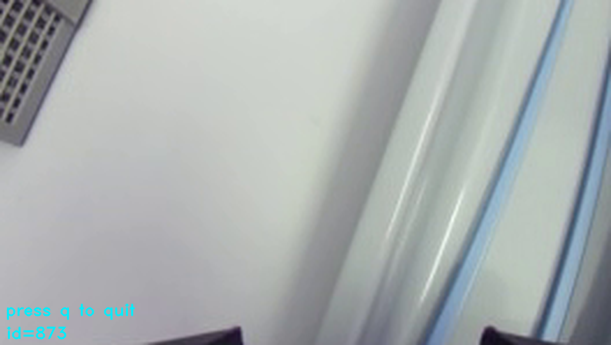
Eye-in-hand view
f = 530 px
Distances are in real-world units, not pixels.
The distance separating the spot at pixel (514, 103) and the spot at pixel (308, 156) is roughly 2.9 inches.
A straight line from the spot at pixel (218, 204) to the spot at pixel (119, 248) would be 1.8 inches long.
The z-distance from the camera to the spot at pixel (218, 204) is 7.5 inches.
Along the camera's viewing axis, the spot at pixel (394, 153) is 5.2 inches out.
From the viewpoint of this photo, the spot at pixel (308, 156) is 7.3 inches away.
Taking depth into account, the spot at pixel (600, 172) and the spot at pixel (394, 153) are 3.1 inches apart.
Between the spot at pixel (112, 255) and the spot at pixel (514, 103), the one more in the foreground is the spot at pixel (514, 103).
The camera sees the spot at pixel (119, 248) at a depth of 7.8 inches.
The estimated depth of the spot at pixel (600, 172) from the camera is 6.1 inches.
